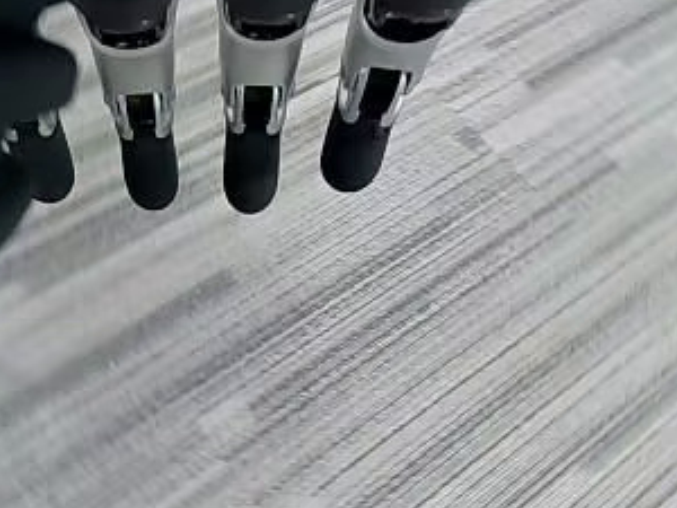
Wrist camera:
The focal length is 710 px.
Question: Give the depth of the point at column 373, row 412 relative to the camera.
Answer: Measured from the camera, the point at column 373, row 412 is 23.5 in away.

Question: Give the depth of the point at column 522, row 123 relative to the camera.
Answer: Measured from the camera, the point at column 522, row 123 is 33.2 in away.

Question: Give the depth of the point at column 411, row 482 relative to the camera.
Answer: Measured from the camera, the point at column 411, row 482 is 22.5 in away.

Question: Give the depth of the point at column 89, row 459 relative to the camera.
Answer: Measured from the camera, the point at column 89, row 459 is 20.1 in away.

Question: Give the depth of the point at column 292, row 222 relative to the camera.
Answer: Measured from the camera, the point at column 292, row 222 is 27.3 in away.

